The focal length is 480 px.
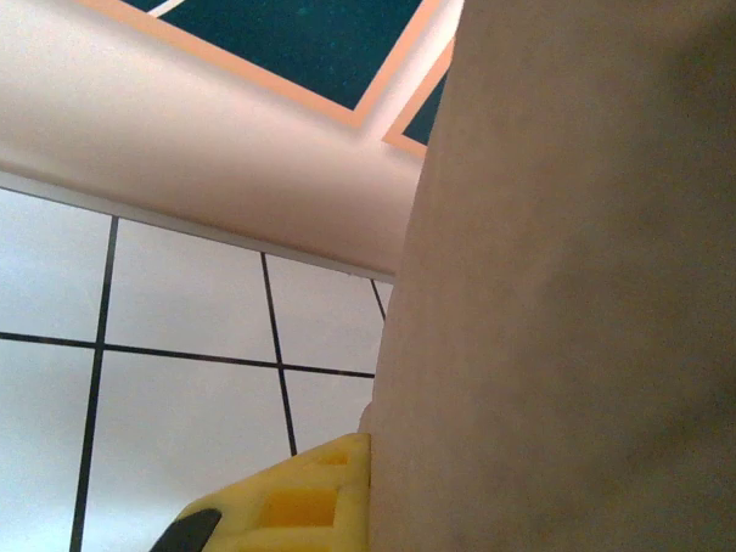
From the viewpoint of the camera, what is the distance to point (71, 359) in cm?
22.8

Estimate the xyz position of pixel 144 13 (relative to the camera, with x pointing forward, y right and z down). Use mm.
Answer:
(258, -120, -141)

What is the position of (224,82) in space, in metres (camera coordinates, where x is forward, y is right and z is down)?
(0.295, -0.088, -0.119)

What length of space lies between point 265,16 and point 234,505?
0.279 m

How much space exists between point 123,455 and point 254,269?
156 mm

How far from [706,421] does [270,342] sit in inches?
11.17

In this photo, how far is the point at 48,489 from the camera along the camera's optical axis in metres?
0.188

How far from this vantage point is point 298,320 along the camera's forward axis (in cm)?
33.0

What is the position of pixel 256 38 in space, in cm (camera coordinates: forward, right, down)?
(28.2, -6.5, -13.9)

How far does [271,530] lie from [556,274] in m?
0.046

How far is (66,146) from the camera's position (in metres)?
0.294

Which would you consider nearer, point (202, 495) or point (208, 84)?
point (202, 495)

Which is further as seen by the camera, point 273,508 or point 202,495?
point 202,495

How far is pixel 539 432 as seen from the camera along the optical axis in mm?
45

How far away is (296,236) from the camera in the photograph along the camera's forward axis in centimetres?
39.5

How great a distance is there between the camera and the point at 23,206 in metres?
0.269

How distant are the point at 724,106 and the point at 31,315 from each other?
27.4 centimetres

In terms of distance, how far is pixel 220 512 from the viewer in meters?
0.063

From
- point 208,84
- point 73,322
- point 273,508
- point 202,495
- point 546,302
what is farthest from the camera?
point 208,84

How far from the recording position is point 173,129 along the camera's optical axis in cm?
30.6

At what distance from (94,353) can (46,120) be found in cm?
14.8

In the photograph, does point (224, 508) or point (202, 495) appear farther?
point (202, 495)

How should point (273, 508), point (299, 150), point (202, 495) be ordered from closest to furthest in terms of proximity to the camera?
point (273, 508)
point (202, 495)
point (299, 150)
